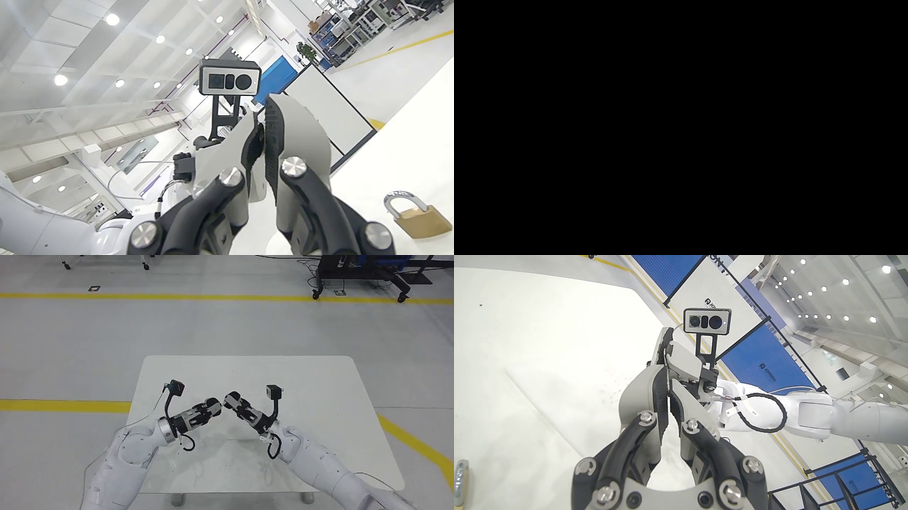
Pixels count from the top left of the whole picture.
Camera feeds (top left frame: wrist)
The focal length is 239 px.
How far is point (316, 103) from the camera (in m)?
1.892
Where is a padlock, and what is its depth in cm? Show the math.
Location: (417, 217)
Opposite edges: (390, 191), (436, 235)
Size in the image = sqrt((436 - 390)^2 + (235 - 191)^2) = 64 px
Actual size: about 6.3 cm
Depth = focal length * actual size / size in the image = 239 * 6.3 / 64 = 23.5 cm
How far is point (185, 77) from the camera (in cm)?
621.2
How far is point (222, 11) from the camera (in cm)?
601.4
